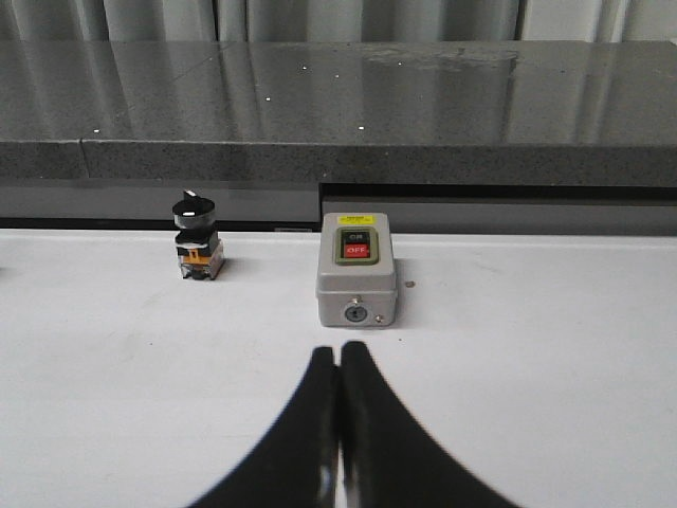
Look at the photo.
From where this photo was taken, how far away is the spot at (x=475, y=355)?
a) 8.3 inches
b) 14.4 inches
b
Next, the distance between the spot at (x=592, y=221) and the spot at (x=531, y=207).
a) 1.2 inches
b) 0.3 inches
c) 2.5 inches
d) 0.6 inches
c
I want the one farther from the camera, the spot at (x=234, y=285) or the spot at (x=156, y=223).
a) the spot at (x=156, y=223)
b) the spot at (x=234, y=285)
a
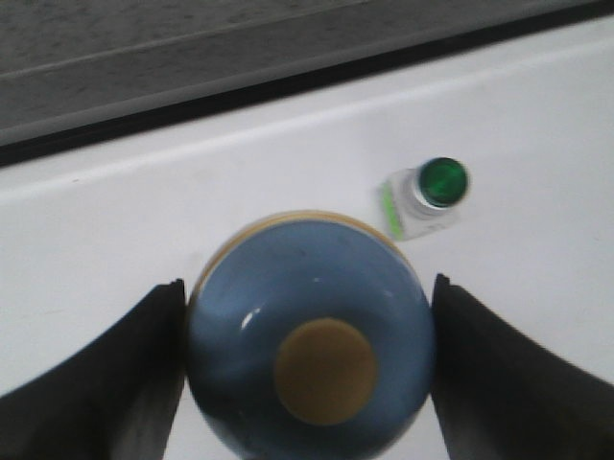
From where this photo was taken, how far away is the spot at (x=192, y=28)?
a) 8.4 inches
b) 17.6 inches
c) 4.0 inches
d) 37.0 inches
a
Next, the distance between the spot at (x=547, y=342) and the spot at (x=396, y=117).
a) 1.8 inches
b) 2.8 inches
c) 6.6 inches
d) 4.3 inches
c
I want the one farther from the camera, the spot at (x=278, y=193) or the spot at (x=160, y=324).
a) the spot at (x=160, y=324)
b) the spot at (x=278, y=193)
b
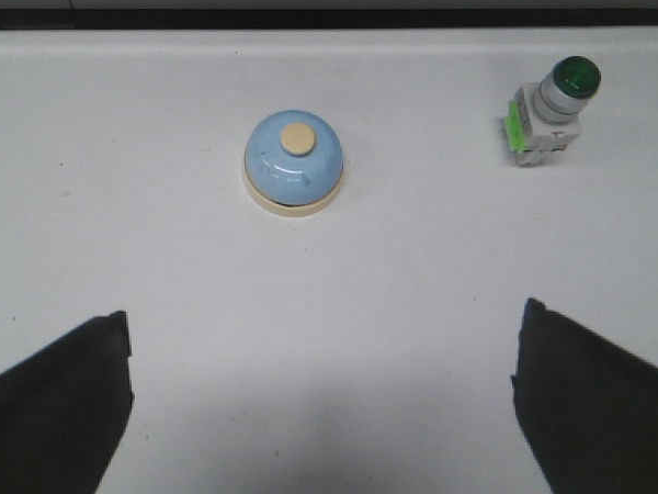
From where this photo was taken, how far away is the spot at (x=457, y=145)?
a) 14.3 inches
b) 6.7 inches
a
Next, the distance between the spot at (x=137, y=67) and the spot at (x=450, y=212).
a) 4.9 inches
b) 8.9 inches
b
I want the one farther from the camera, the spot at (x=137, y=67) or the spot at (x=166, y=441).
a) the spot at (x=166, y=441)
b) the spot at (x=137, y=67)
b
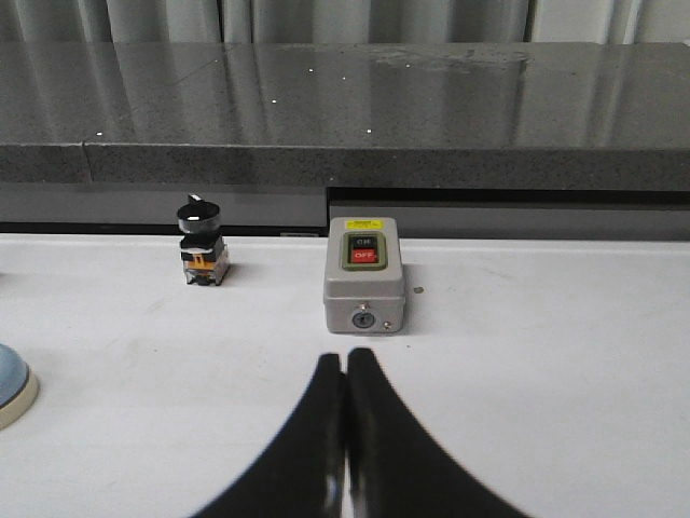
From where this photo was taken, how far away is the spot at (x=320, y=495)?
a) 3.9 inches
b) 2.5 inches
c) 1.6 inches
b
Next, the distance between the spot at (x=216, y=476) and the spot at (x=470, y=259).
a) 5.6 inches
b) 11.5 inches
b
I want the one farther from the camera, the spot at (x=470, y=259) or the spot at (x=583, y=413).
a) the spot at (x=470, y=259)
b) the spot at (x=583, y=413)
a
